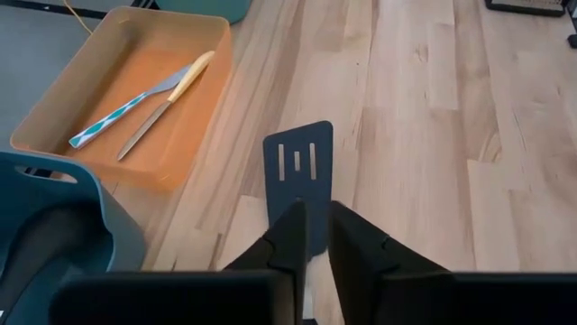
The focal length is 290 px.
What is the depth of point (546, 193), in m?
0.35
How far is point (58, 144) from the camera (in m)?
0.37
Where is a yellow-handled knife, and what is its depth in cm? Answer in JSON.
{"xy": [181, 89], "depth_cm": 42.5}
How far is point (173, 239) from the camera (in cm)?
33.0
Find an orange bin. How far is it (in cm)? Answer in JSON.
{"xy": [145, 41], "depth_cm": 47.3}
